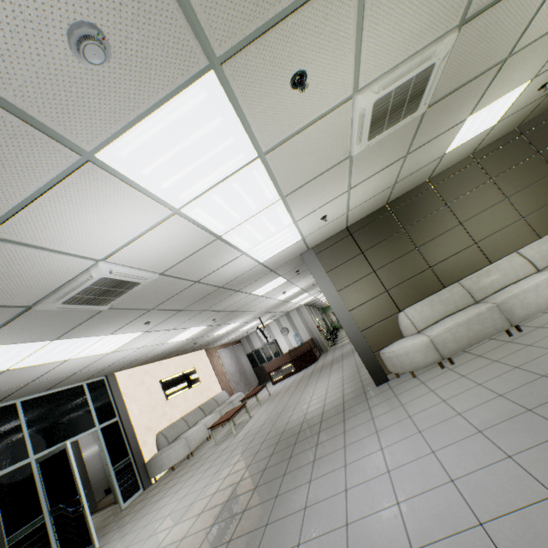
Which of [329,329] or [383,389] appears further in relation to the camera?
[329,329]

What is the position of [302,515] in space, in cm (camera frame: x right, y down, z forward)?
(30, 256, 290)

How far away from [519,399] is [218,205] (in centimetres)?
383

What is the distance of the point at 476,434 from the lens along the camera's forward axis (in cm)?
272

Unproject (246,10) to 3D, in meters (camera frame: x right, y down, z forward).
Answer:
(-0.15, -1.43, 1.48)

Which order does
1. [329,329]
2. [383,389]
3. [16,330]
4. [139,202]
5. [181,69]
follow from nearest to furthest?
[181,69], [139,202], [16,330], [383,389], [329,329]

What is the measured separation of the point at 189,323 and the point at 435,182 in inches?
268

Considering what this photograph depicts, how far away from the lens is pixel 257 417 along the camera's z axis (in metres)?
8.95

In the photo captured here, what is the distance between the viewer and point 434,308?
547 centimetres

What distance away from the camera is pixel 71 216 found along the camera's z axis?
2.17m

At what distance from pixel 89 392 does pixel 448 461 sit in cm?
845

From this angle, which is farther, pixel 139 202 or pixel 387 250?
pixel 387 250

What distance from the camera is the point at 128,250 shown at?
2.96 metres

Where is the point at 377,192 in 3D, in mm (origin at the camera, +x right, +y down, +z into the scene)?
(1945, -1541, 5164)

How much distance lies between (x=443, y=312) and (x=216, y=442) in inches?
284

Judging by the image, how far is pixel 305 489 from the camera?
11.1ft

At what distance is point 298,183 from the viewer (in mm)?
3439

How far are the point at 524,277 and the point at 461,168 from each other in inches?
101

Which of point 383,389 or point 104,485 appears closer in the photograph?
point 383,389

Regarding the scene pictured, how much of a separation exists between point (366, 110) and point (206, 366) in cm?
1303

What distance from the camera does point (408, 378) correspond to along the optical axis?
5180mm

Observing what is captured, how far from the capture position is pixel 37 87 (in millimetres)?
1350

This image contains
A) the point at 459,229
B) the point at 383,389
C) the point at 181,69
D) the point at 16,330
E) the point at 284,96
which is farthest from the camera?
the point at 459,229
